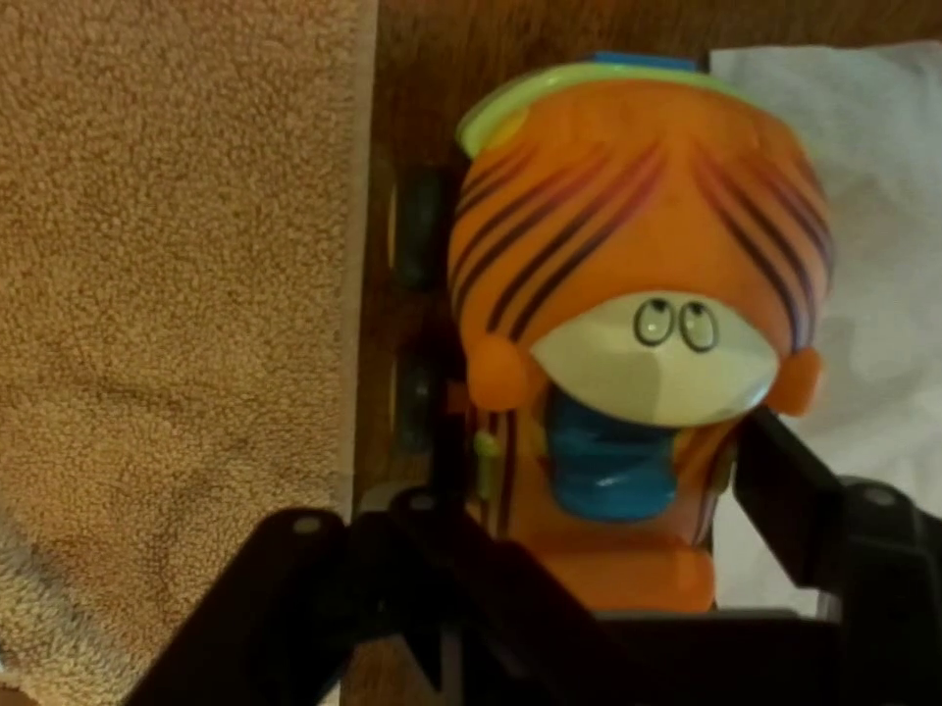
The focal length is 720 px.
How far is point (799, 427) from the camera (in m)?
0.203
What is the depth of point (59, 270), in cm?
17.2
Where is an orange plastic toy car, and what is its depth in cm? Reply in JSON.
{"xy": [633, 258], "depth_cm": 12.5}
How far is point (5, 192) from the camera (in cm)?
16.5
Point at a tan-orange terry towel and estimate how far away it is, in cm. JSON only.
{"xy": [105, 148], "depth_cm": 16.4}
